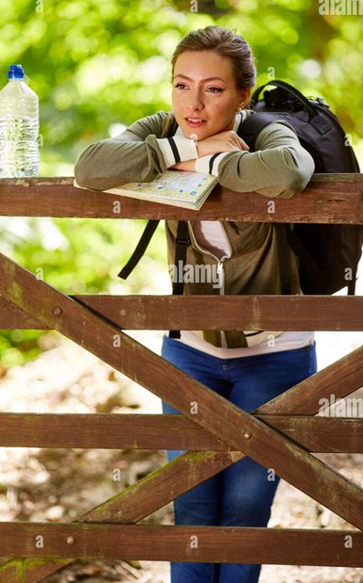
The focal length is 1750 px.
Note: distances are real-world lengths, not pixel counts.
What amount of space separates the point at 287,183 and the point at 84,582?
13.2 feet

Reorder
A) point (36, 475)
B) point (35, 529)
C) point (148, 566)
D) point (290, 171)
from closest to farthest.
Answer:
point (290, 171), point (35, 529), point (148, 566), point (36, 475)

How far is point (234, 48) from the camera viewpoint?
4.69 meters

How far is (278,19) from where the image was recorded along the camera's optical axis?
11331 millimetres

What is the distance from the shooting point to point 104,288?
481 inches

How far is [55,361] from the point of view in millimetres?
12099

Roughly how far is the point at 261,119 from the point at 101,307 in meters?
0.68

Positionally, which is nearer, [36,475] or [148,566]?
[148,566]

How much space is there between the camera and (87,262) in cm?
1154

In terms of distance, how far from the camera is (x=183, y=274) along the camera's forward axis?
4.88 meters

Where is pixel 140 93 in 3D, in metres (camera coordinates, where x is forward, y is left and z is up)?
(10.75, 0.25, 1.21)

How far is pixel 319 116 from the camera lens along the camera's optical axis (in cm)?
490

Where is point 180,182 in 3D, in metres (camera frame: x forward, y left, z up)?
(4.48, 0.00, 0.28)

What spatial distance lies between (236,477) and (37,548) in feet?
2.10

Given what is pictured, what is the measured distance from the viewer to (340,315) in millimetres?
4618

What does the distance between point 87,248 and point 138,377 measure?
6.70 metres

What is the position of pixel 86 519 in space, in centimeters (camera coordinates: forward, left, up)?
(497, 27, -65)

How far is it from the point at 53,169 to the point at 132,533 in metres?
5.76

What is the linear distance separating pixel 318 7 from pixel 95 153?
7375 mm

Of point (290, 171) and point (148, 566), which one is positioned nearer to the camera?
point (290, 171)

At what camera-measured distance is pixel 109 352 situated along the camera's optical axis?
4.79 metres

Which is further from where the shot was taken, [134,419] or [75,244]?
[75,244]

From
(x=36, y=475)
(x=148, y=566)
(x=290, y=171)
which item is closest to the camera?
(x=290, y=171)
